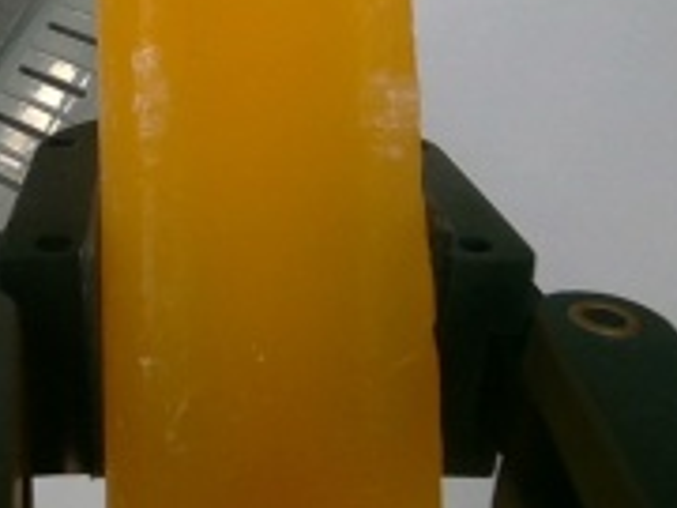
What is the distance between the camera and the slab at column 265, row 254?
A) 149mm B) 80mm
B) 80mm

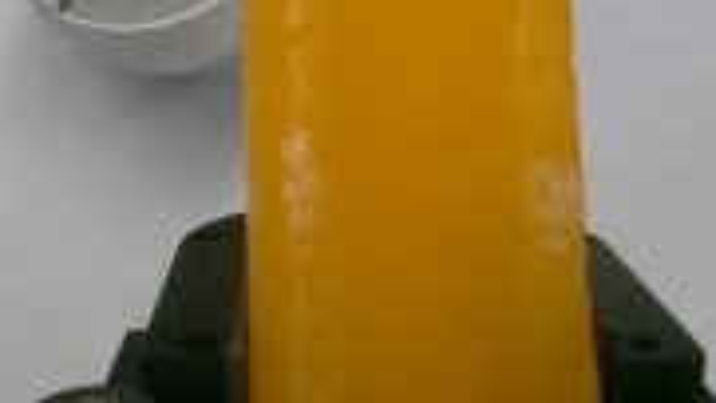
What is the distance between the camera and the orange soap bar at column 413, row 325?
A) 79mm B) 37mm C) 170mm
A) 79mm

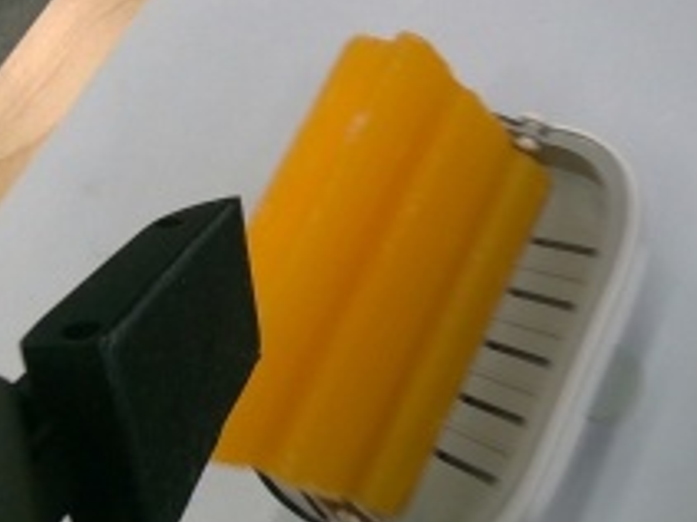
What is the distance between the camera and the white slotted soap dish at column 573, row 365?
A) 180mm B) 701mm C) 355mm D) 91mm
A) 180mm

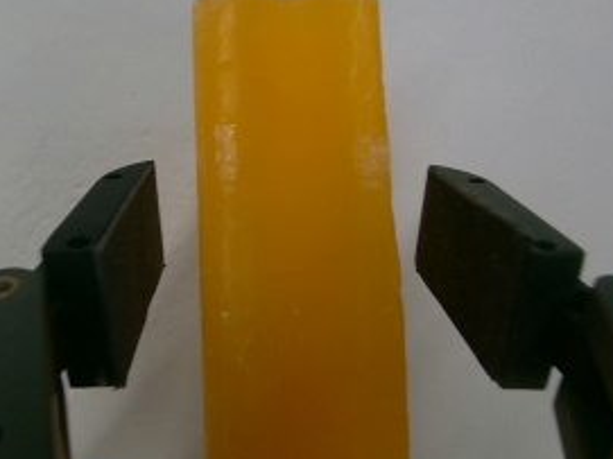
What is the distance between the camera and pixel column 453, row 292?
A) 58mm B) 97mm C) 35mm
B) 97mm

